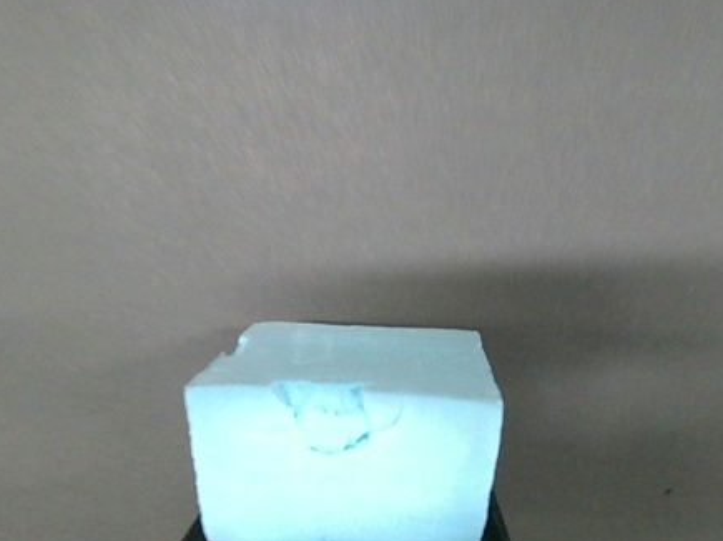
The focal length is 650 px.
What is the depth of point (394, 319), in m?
0.191
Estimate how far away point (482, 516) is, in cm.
12.9
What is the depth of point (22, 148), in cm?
18.7
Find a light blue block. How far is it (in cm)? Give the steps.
Position in the image: (344, 440)
Edge pixels: (197, 486), (488, 499)
Size in pixels = sqrt((488 - 197)^2 + (499 - 486)^2) = 291 px
True size ≈ 5.8 cm
Depth = focal length * true size / size in pixels = 650 * 5.8 / 291 = 13.0 cm
